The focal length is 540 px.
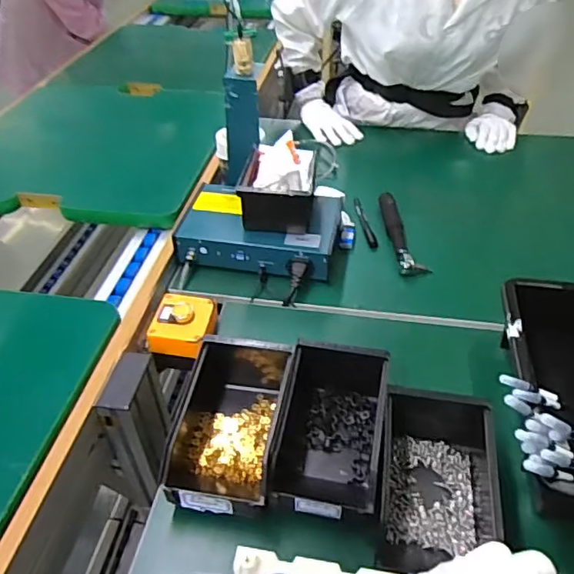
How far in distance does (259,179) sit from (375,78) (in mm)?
439

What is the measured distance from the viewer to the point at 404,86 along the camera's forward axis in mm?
1077

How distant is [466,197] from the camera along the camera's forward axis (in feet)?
3.234

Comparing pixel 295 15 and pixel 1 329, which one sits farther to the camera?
pixel 295 15

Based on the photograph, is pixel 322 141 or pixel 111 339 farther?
pixel 322 141

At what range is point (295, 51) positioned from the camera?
3.688 feet

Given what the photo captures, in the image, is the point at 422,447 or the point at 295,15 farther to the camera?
the point at 295,15

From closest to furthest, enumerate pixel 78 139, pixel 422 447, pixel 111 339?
pixel 422 447 < pixel 111 339 < pixel 78 139

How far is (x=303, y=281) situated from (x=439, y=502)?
1.124ft

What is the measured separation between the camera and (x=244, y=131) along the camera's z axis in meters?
0.883

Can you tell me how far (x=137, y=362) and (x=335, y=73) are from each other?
79.7 cm

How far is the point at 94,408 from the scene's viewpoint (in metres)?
0.594

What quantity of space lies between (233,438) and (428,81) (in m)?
0.817

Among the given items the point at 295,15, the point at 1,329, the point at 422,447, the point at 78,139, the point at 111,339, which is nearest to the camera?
the point at 422,447

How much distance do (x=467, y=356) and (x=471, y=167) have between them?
1.791 ft

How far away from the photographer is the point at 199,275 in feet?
2.584

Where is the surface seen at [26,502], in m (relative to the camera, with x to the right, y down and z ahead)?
(-0.245, 0.203, 0.509)

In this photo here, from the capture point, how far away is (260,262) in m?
0.782

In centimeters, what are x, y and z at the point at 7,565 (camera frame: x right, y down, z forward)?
(-24.2, 24.1, 47.0)

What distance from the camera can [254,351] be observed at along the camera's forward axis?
0.637 meters

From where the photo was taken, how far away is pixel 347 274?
0.803 m

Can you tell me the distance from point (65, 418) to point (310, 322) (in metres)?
0.332

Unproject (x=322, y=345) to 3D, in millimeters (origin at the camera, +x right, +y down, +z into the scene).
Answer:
(39, 65, 598)
